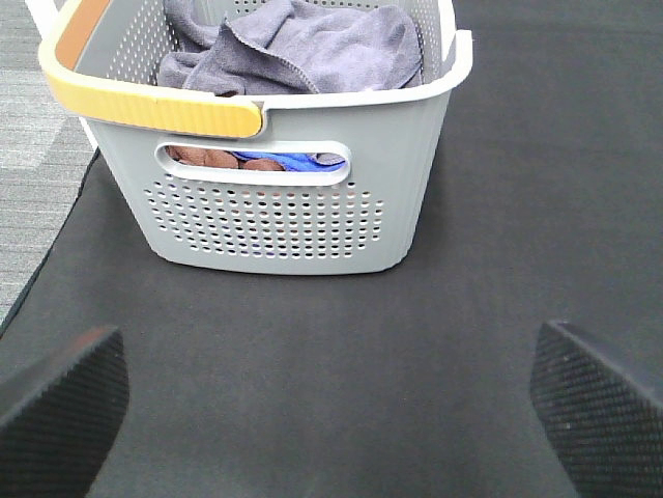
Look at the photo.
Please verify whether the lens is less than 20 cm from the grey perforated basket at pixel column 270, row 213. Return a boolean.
False

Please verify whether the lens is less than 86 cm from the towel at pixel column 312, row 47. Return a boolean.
True

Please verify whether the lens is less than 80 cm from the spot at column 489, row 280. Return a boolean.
True

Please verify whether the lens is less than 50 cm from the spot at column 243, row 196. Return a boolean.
True

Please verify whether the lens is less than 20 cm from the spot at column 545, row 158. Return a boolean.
False

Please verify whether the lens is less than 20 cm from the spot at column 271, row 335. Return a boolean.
False

